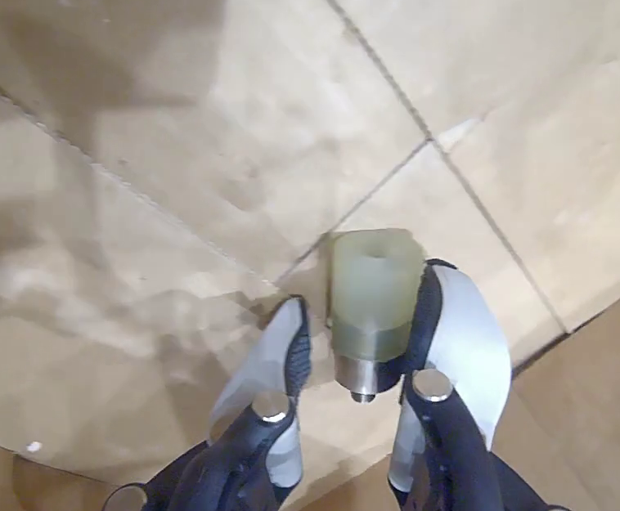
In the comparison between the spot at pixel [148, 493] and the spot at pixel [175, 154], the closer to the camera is the spot at pixel [148, 493].
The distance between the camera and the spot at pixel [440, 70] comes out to 9.8 centimetres.
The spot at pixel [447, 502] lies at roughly 6.5 centimetres from the camera.
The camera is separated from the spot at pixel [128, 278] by 11.3 centimetres.
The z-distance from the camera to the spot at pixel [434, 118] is 10.4 centimetres.
